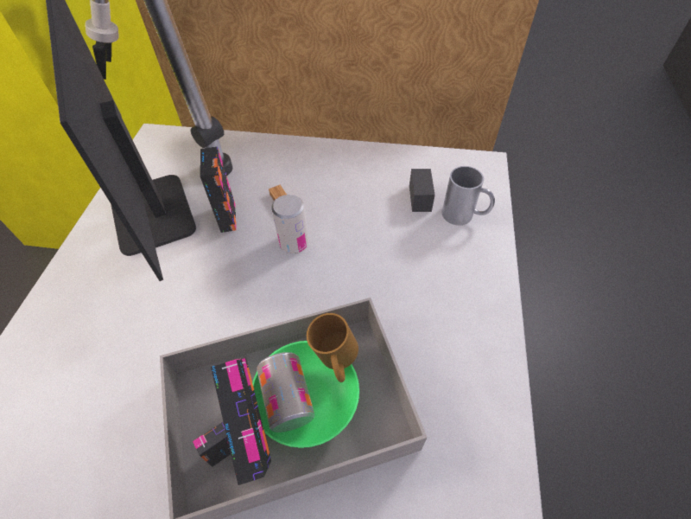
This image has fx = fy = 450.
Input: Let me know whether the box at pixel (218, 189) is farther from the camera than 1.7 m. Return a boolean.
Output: false
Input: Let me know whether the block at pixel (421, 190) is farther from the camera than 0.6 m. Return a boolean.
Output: true
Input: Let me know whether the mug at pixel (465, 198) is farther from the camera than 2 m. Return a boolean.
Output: false
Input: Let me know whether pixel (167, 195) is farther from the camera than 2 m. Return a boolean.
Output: false
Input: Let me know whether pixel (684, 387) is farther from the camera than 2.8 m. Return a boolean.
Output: false
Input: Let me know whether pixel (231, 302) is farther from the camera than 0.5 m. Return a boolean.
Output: true
